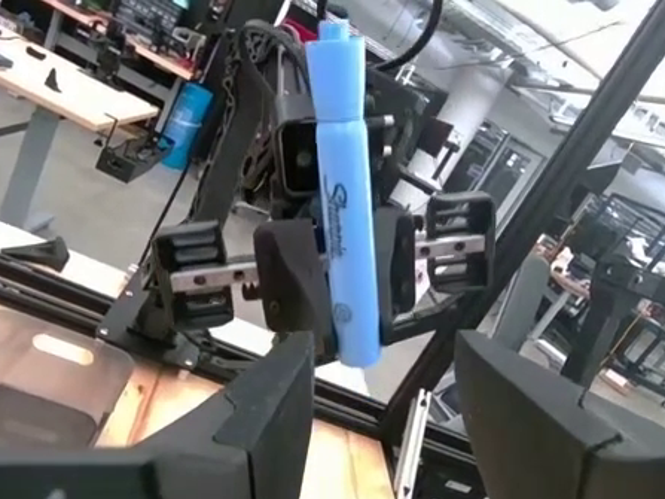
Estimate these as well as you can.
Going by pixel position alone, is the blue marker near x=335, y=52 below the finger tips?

No

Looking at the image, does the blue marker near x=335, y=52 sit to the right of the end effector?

No

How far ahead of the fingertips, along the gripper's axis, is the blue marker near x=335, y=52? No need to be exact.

About 6 cm

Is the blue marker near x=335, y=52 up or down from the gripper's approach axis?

Up

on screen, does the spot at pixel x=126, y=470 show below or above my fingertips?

Below

